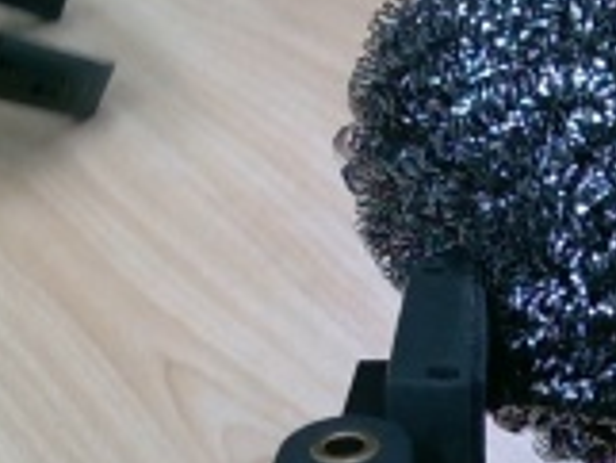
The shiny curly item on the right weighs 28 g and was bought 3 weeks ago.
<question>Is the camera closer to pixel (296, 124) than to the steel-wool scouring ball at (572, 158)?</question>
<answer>No.</answer>
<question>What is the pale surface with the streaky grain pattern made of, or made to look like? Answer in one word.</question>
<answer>Wood</answer>
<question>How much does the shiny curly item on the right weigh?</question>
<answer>28 g</answer>
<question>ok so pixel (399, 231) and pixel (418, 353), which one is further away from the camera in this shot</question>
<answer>pixel (399, 231)</answer>
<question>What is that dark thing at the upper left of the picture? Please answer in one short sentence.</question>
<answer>It is a blurry black bar-shaped object with a squared-off end, but I can't tell exactly what it is.</answer>
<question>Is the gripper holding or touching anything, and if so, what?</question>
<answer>A shiny metal scouring ball</answer>
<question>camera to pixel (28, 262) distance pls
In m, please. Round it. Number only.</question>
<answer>0.30</answer>
